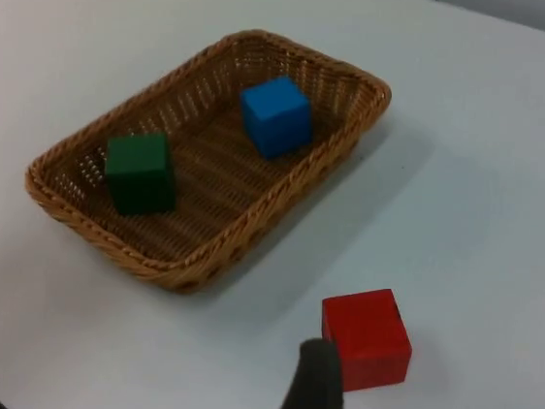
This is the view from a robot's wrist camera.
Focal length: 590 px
Question: Is the basket near <262, 218> more in the foreground than the red cube near <367, 338>?
Answer: no

Question: Is the spot at pixel <339, 116> more in the foreground than the spot at pixel <133, 252>?
Answer: no

Question: Is the spot at pixel <390, 339> more in the foreground than the spot at pixel <537, 196>?
Answer: yes

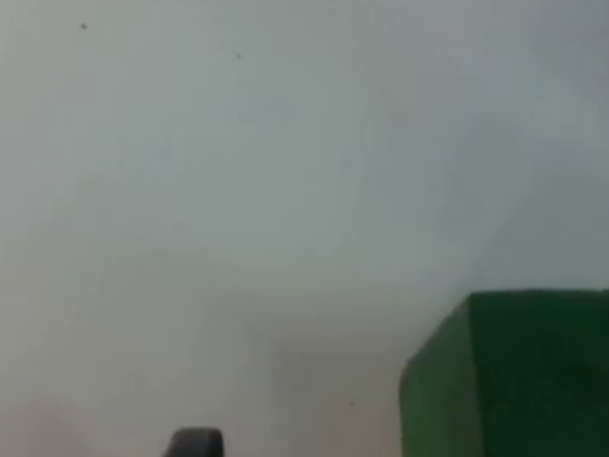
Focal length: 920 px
Question: Is the spot at pixel <296, 162> more in the foreground than the green cube near <576, 432>?
Answer: no

Question: Is the spot at pixel <588, 403> more in the foreground than the spot at pixel <291, 275>?
Answer: yes

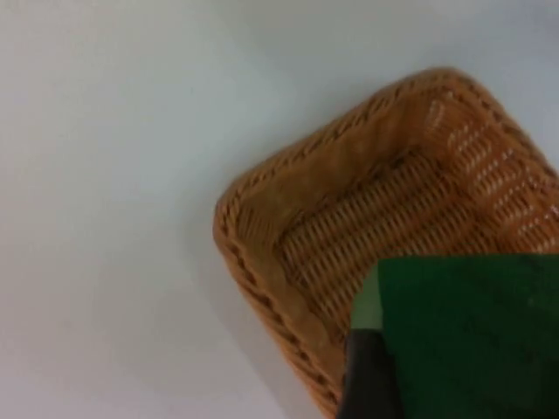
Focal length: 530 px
Question: Is the spot at pixel <379, 38> more in the foreground than the spot at pixel <113, 339>?
Answer: no

Question: Is the basket near <263, 271> more in the foreground than the spot at pixel <203, 275>?
Answer: yes

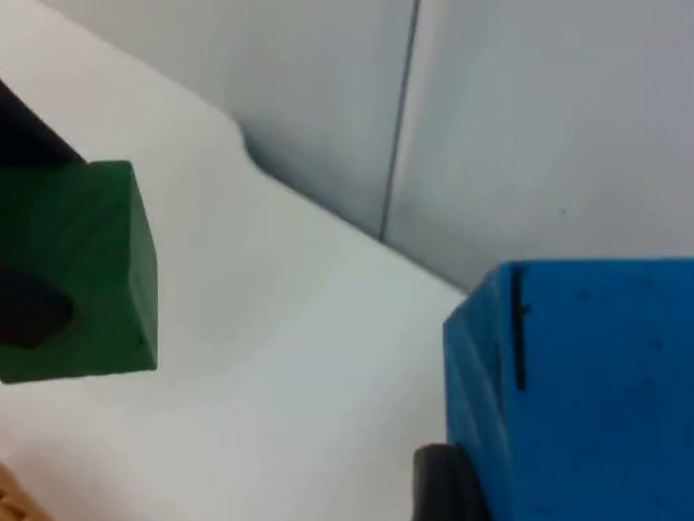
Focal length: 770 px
Question: Is the spot at pixel <473, 430> more in the foreground than the blue cube near <604, 409>?
Answer: no

Question: Is the spot at pixel <381, 409> more in the foreground than the spot at pixel <350, 208>?
Answer: yes

